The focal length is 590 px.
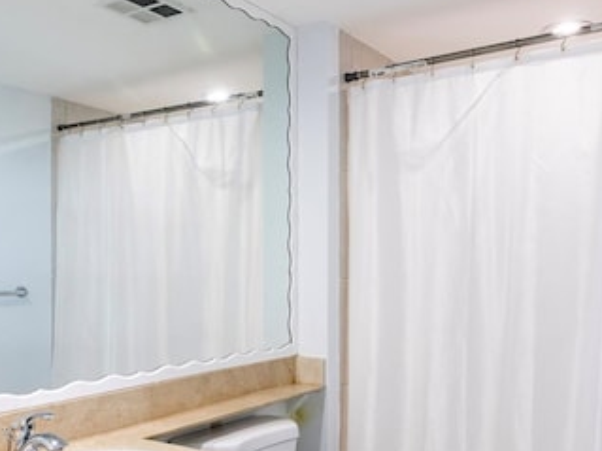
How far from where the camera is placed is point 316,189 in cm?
231

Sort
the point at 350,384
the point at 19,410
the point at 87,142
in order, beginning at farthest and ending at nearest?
the point at 350,384 → the point at 87,142 → the point at 19,410

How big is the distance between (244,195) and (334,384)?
0.81 metres

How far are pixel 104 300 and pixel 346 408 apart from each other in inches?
40.6

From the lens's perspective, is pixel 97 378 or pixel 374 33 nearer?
pixel 97 378

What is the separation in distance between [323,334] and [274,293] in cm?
25

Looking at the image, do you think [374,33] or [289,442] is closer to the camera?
[289,442]

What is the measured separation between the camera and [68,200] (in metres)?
1.83

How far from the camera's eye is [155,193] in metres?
2.12

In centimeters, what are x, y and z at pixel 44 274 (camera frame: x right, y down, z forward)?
(-72, 15, 174)

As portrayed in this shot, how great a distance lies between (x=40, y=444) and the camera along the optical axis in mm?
1351

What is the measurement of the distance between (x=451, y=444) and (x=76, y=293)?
136cm

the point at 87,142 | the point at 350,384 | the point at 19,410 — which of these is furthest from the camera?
the point at 350,384

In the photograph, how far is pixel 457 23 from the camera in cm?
227

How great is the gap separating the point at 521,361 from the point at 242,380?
3.22ft

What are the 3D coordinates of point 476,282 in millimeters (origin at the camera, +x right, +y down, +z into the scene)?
(623, 203, 2031)

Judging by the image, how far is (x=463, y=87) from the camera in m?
2.12

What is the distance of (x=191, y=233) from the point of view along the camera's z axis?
219 centimetres

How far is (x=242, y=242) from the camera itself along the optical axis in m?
2.28

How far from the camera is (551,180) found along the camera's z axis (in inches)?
75.1

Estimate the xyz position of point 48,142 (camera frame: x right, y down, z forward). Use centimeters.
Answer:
(-71, -23, 177)

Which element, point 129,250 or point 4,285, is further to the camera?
point 129,250

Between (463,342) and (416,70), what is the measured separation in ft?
3.37
